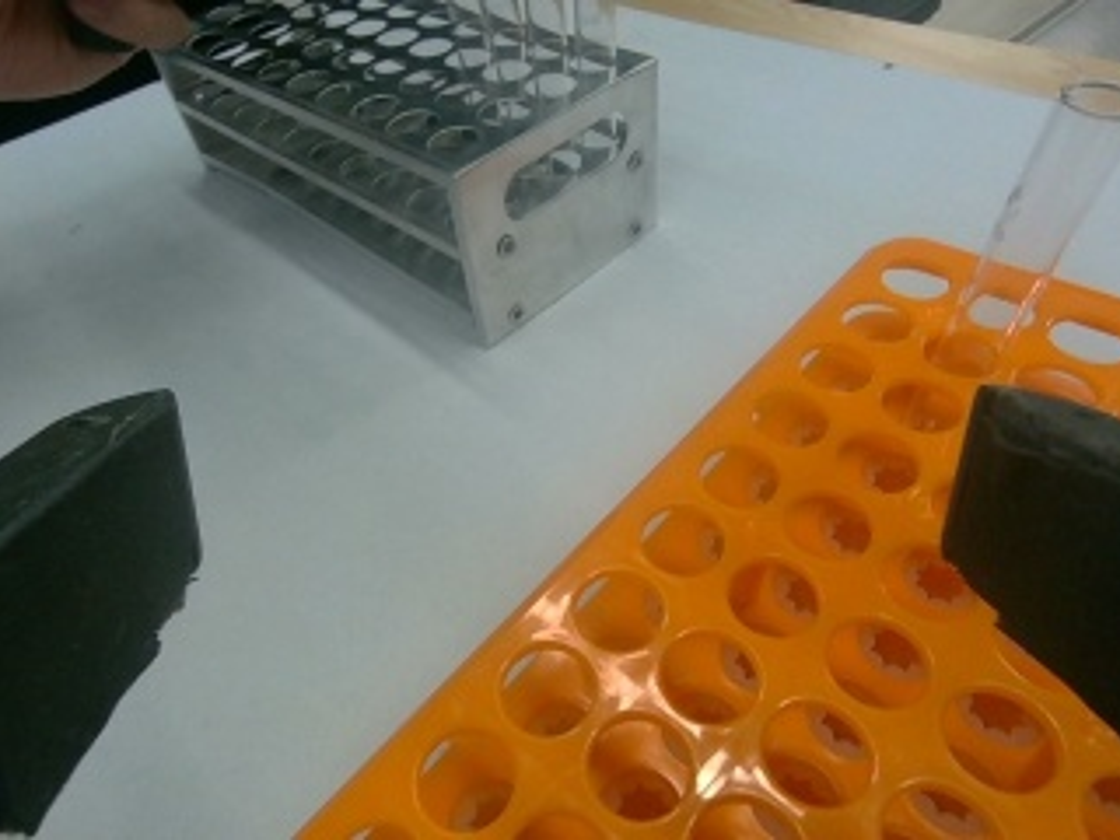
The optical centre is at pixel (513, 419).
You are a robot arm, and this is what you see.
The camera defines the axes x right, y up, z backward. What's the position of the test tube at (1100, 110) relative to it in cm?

[11.2, 5.9, -14.4]

